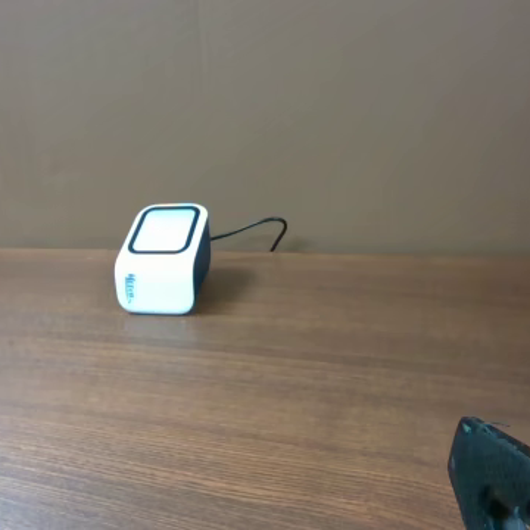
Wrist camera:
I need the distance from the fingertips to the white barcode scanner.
Approx. 0.415 meters.

